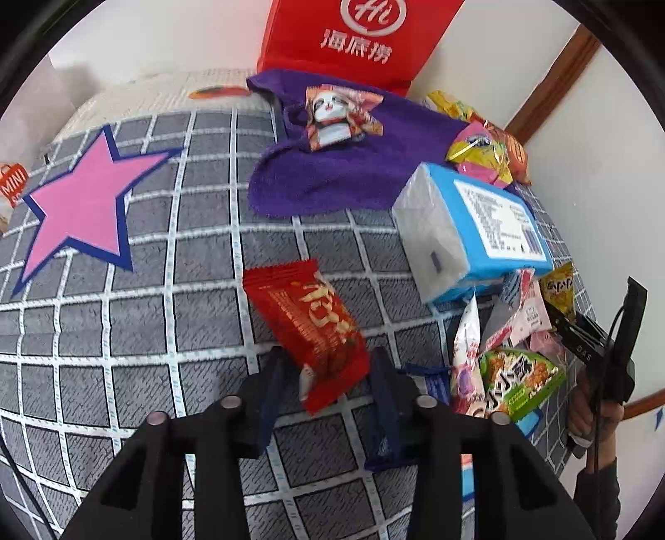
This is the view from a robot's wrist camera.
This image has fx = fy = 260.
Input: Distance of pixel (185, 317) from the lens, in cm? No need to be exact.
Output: It's 12 cm away.
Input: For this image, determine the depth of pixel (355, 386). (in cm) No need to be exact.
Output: Estimated at 13 cm.
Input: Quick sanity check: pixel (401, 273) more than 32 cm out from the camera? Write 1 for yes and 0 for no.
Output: 0
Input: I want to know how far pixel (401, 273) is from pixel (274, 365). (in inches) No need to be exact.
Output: About 5 in, straight-line.
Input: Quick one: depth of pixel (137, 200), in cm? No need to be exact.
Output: Around 14 cm.
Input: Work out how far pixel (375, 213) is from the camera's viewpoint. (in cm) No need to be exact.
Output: It's about 20 cm away.
